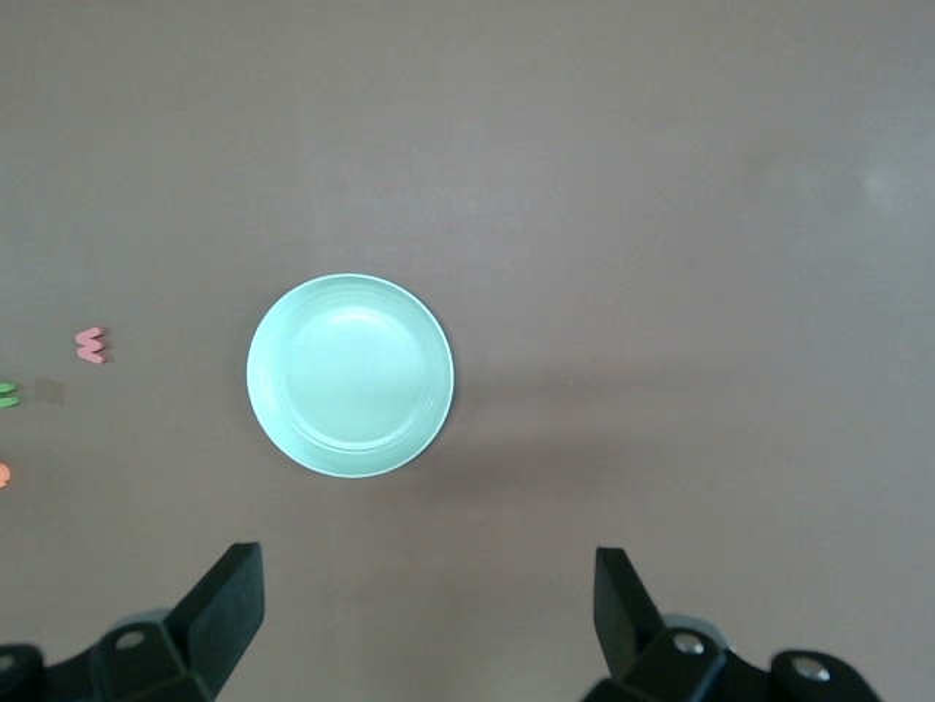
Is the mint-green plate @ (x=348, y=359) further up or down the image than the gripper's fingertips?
up

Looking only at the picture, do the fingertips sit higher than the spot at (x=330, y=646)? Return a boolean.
true

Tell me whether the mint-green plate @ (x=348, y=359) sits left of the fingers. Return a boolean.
true

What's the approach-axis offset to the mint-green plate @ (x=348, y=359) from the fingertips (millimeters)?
401

